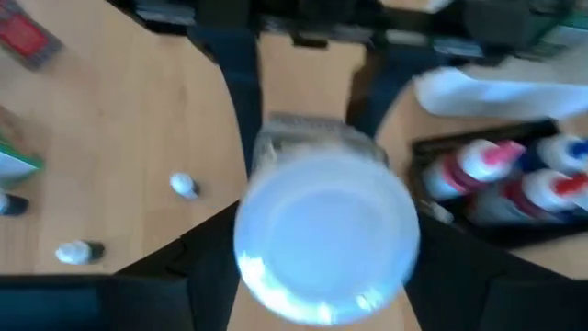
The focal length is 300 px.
Fingertips: closer than 3 inches to the white lid near 323,241? Write 1 for yes and 0 for no.
1

